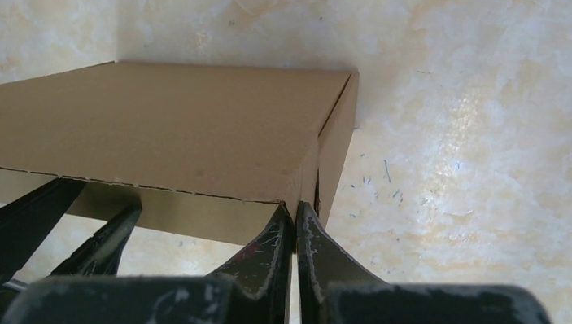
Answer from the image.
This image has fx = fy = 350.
[INFO] range to the surface at (10, 32): 415 millimeters
[INFO] the surface at (148, 28) camera distance: 367 millimeters
[INFO] the surface at (303, 32) vs the surface at (248, 164) closest: the surface at (248, 164)
[INFO] the surface at (284, 199) z distance from camera: 127 millimeters
[INFO] Euclidean distance the surface at (462, 207) to the surface at (357, 63): 175 millimeters
[INFO] the surface at (357, 63) distance from viewpoint: 322 millimeters
[INFO] depth of the surface at (462, 207): 339 millimeters
